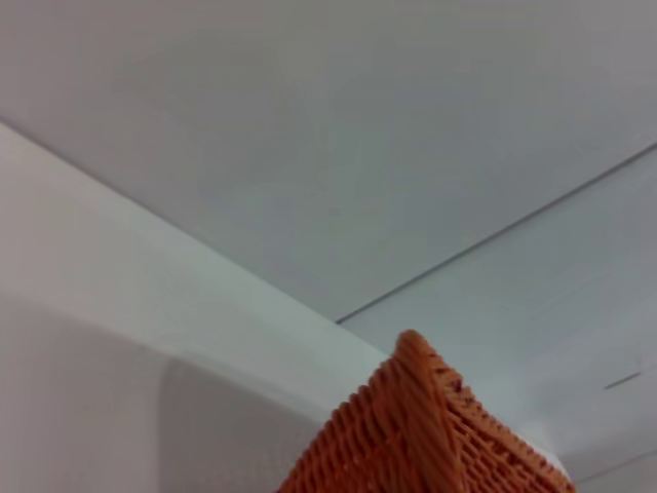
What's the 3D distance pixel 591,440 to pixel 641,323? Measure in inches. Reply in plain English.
Close to 11.6 in.
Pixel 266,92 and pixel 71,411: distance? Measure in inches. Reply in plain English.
Roughly 6.5 in.
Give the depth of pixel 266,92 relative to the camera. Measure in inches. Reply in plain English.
11.8 in, roughly.
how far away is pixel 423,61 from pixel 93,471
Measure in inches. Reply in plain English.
About 9.0 in, straight-line.
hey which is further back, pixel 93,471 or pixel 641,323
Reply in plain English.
Pixel 641,323 is deeper.
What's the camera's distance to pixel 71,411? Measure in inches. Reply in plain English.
Depth: 8.9 in.
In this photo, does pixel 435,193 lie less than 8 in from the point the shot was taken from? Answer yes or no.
no
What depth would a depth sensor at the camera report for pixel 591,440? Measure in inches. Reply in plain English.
Somewhere near 31.2 in.
